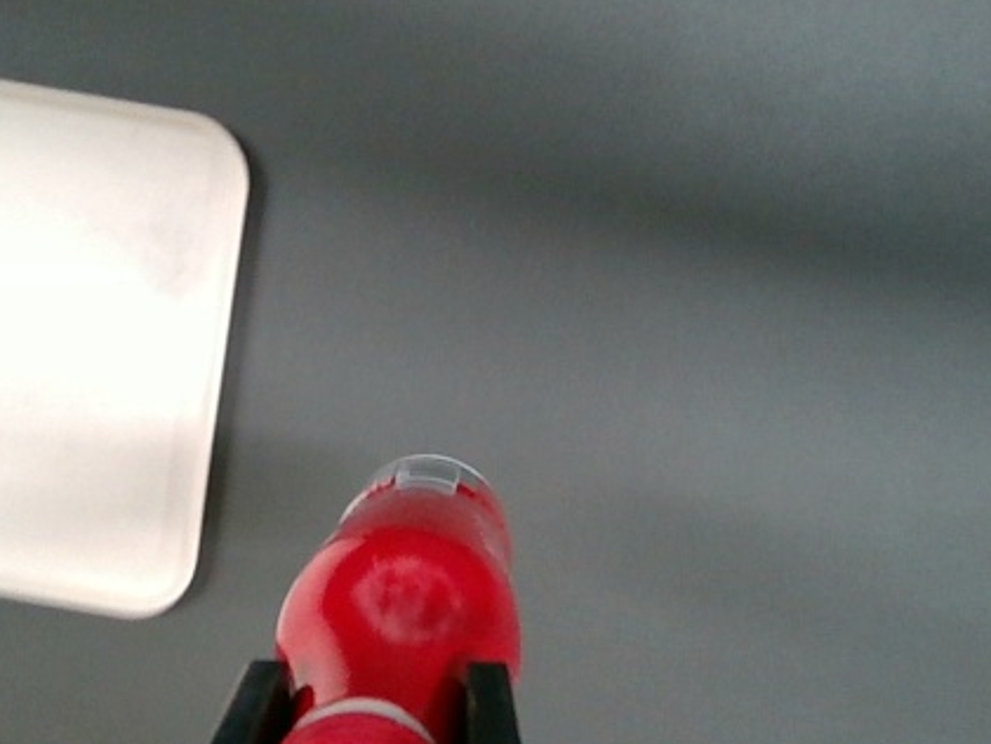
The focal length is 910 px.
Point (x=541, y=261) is 0.0cm above the work surface.
